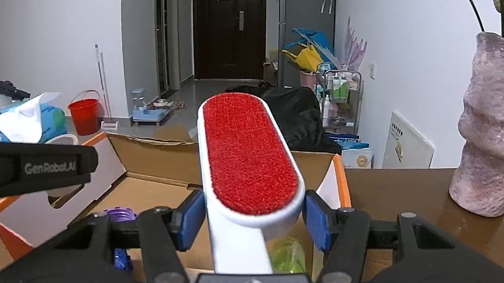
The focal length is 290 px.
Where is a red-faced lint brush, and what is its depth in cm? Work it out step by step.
Location: (252, 180)
Edges: (203, 189), (301, 176)
Size in pixels = sqrt((301 - 203)^2 + (189 - 176)^2) = 99 px
Actual size: about 4.9 cm
Depth = focal length * actual size / size in pixels = 290 * 4.9 / 99 = 14.4 cm
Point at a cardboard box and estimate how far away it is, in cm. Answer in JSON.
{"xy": [139, 174], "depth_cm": 39.6}
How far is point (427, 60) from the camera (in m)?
0.936
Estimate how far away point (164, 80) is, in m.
3.568
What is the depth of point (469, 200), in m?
0.306
